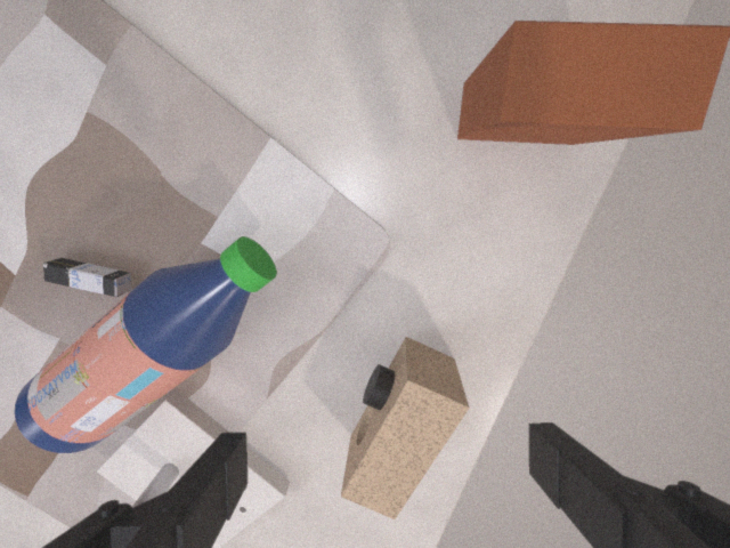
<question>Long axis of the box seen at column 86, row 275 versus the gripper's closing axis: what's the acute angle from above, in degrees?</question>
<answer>12°</answer>
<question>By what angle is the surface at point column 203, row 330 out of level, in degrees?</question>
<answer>40°</answer>
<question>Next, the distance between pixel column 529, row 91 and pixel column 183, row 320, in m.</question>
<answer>0.188 m</answer>
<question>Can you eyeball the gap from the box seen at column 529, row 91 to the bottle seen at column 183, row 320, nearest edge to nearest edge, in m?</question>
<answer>0.128 m</answer>
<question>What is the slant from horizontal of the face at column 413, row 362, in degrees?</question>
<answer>90°</answer>
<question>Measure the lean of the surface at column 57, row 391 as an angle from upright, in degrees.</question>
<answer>68°</answer>
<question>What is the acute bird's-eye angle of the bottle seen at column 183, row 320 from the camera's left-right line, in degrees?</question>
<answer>38°</answer>
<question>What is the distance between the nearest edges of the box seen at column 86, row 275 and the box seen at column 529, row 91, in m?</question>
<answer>0.231 m</answer>
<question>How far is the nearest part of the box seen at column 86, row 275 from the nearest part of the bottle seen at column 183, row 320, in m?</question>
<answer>0.011 m</answer>
